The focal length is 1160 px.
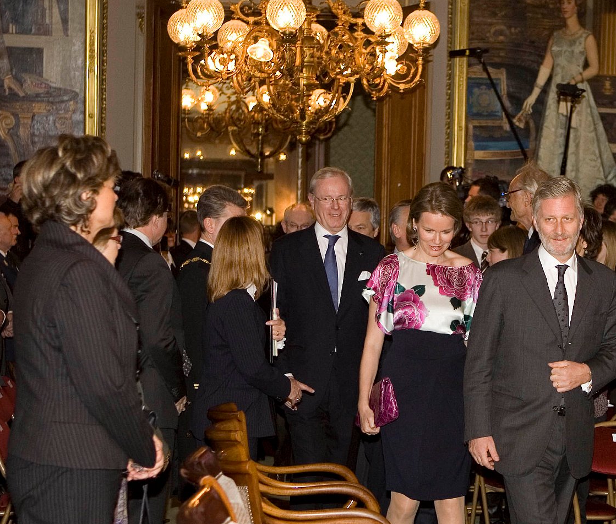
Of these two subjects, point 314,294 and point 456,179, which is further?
point 456,179

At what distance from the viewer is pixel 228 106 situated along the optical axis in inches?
398

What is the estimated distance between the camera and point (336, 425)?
568 centimetres

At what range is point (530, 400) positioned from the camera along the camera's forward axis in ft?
13.9

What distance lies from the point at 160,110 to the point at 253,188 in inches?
227

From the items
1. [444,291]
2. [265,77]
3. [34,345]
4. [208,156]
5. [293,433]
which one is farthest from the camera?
[208,156]

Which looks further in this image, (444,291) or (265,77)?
(265,77)

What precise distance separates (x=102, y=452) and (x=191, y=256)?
11.1 feet

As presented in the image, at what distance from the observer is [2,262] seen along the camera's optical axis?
818 centimetres

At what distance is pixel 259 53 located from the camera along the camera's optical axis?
29.4 feet

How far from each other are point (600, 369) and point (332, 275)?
1801 millimetres

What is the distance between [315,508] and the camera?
6.48m

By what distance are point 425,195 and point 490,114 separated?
24.6 ft

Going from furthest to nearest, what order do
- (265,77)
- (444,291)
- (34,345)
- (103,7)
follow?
(103,7), (265,77), (444,291), (34,345)

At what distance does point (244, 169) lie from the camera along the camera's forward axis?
55.6ft

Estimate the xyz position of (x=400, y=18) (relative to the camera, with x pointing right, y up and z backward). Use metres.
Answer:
(0.69, 1.81, -8.75)

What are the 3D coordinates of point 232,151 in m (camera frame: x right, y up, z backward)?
(-1.09, 1.58, -16.83)

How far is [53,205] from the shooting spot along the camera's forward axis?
2944 millimetres

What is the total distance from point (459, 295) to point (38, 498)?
228 cm

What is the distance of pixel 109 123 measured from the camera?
38.3 ft

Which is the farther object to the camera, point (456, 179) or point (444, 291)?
point (456, 179)

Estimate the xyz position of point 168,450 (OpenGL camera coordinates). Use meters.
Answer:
(-0.50, -0.67, -4.08)

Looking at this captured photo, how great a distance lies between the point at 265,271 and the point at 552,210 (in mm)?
1353
